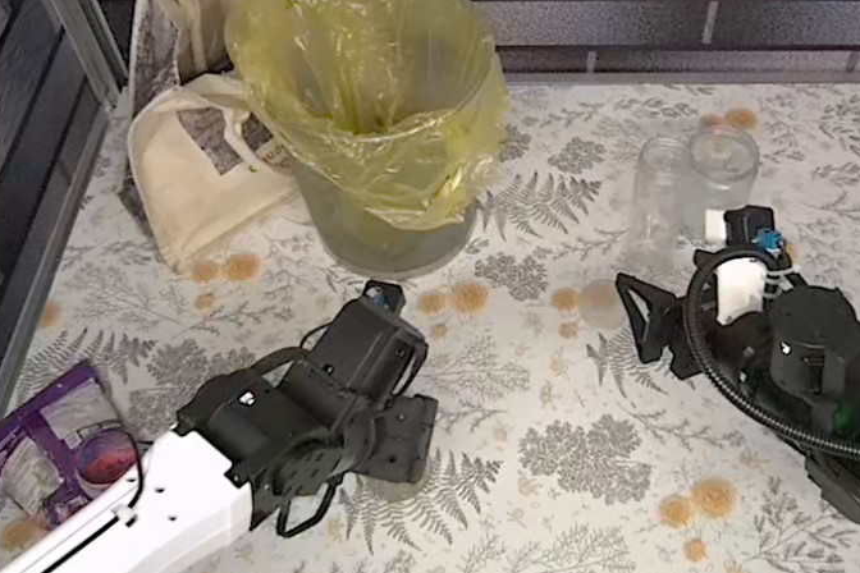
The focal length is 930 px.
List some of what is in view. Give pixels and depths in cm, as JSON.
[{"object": "grey mesh trash bin", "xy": [355, 237], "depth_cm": 103.1}]
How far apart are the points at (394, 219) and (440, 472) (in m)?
0.250
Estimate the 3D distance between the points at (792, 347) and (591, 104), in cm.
62.2
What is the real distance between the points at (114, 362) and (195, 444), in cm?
49.8
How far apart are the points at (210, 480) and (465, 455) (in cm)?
42.7
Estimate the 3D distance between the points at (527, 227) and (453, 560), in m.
0.382
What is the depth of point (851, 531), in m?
0.865
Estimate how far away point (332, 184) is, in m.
0.857
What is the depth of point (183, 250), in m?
1.053
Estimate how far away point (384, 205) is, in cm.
90.5
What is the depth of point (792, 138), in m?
1.176
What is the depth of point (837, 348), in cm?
61.7
